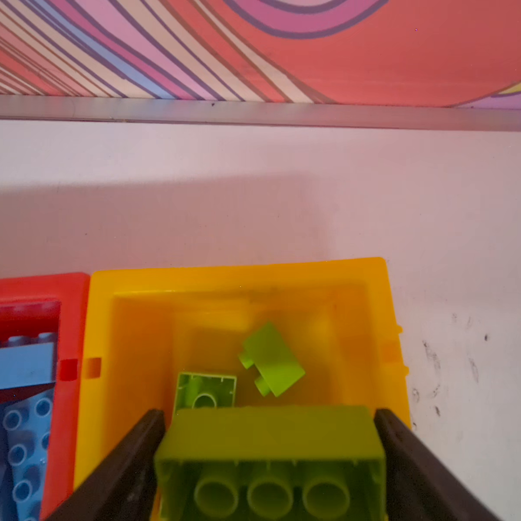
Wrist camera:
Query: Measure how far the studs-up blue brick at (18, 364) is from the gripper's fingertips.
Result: 13.6 cm.
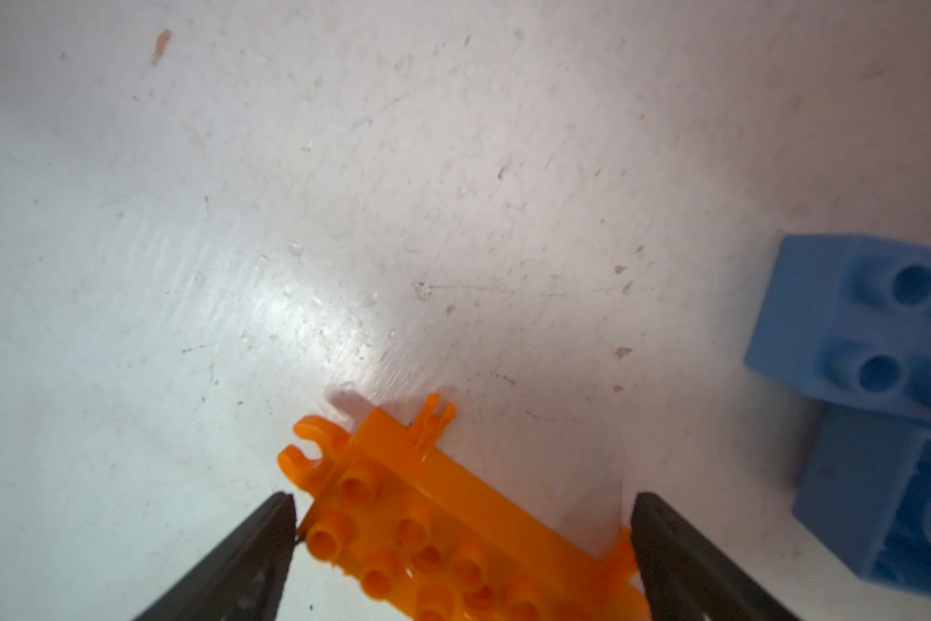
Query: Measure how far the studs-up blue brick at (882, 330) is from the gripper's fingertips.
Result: 9.8 cm.
